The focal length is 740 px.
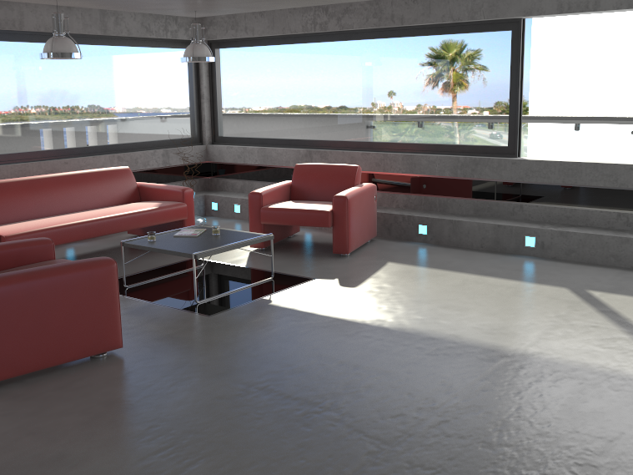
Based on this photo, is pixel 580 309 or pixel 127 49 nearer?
pixel 580 309

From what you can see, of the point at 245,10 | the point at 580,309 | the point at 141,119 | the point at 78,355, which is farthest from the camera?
the point at 141,119

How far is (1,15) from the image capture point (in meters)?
8.13

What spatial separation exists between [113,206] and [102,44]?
2.39 metres

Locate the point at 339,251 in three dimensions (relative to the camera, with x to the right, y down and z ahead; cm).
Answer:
(24, 15, 781)

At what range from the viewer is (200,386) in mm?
4493

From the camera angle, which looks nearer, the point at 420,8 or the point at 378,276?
the point at 378,276

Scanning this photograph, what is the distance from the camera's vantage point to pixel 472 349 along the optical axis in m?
5.05

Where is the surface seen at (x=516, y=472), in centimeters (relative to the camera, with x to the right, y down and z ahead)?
(93, 109, 344)

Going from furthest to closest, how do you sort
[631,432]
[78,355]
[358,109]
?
1. [358,109]
2. [78,355]
3. [631,432]

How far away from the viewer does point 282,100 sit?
33.2 feet

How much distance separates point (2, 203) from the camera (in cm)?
745

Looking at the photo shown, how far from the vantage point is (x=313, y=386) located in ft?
14.6

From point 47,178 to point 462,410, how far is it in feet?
18.3

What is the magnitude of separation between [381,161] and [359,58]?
134cm

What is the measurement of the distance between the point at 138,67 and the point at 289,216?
359 cm

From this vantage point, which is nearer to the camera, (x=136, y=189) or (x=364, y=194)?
(x=364, y=194)

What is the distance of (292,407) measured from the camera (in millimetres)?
4178

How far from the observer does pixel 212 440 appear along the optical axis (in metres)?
3.81

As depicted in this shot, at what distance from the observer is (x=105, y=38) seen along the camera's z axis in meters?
9.36

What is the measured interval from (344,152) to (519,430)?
19.6 feet

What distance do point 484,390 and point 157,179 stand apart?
6.83 m

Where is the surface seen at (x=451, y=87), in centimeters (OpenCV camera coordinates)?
(157, -175, 859)
